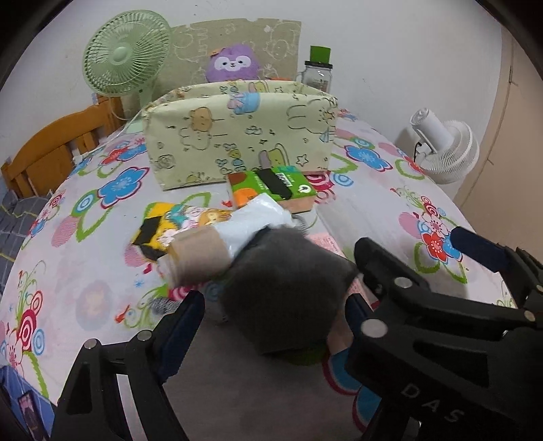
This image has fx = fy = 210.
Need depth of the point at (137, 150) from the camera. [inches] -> Depth: 11.8 in.
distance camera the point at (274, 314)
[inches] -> 3.9 in from the camera.
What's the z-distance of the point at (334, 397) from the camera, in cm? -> Approximately 9.2 cm.
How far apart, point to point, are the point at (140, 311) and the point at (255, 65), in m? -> Approximately 0.566 m.
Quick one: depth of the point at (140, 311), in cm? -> It's roughly 12.1 cm from the lens.
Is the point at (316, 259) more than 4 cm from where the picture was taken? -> Yes
